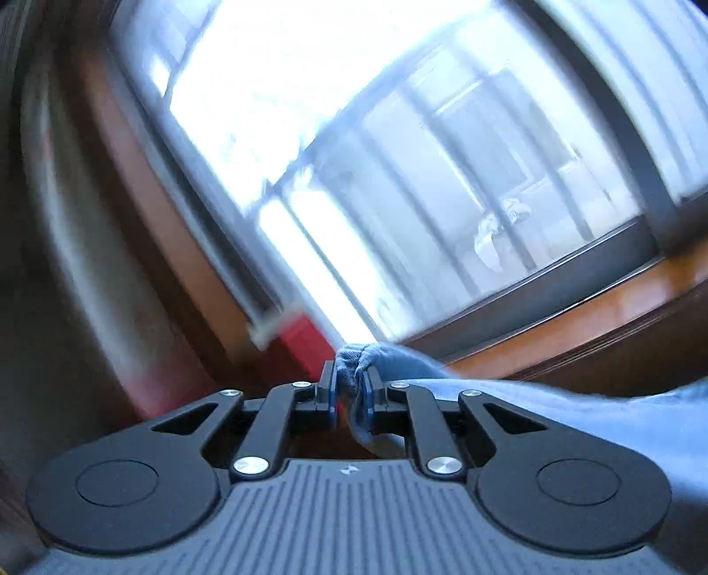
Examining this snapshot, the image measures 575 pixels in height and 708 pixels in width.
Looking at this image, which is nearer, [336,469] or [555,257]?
[336,469]

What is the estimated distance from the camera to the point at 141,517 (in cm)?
3.7

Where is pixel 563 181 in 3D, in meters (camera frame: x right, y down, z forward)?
(0.321, -0.168, 0.396)

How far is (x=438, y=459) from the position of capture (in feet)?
0.191

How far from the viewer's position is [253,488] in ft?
0.164

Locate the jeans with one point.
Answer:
[354,367]

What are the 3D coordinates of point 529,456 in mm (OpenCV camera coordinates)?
(37, 34, 55)

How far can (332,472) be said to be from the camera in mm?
56

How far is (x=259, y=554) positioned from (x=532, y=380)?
17.66 inches

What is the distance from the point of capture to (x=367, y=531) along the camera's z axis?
42mm

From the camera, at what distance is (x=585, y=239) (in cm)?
40.4

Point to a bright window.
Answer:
(354, 155)

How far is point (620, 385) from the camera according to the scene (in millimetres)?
294

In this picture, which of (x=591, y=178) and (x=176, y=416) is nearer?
(x=176, y=416)

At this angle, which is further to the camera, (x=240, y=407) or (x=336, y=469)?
(x=240, y=407)

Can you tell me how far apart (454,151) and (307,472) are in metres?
0.519

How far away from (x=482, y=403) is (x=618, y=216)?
0.482 meters

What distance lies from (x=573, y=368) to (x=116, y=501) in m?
0.467

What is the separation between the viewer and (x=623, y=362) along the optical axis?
1.009 feet
